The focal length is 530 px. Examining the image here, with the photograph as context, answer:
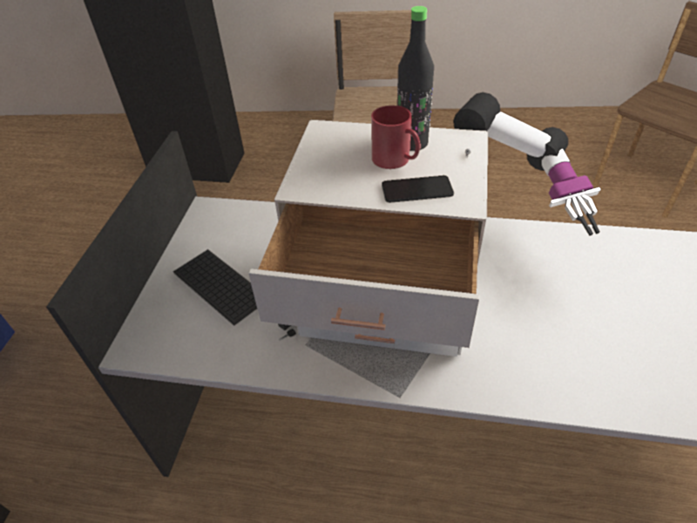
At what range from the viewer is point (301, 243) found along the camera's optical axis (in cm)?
124.1

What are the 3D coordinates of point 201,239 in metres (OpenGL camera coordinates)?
(-0.478, 0.072, -1.735)

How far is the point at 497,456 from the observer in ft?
6.153

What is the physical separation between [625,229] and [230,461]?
1547mm

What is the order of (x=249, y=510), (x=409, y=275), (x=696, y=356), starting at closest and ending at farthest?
(x=409, y=275) < (x=696, y=356) < (x=249, y=510)

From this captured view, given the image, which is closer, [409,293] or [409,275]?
[409,293]

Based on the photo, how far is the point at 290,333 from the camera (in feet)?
4.749

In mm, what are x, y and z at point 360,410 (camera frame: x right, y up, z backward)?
(45, -567, -2020)

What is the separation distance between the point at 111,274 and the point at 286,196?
60.6 centimetres

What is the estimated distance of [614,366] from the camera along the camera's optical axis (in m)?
1.339

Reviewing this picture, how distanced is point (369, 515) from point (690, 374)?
1.050 m

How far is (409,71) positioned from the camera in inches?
43.04

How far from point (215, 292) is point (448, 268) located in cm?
71.8

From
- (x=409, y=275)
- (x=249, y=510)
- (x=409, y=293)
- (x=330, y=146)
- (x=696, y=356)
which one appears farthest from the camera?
(x=249, y=510)

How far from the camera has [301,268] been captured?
3.882 ft

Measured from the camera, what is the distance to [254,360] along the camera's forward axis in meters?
1.395

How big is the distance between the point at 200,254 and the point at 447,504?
3.764 feet

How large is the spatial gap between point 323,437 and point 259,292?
1.104 metres

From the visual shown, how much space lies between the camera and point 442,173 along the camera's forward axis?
1.159 meters

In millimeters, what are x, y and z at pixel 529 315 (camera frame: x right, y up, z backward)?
(496, -149, -1462)

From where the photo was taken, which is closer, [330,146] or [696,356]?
[330,146]

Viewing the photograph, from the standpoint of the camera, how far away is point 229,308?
59.13 inches
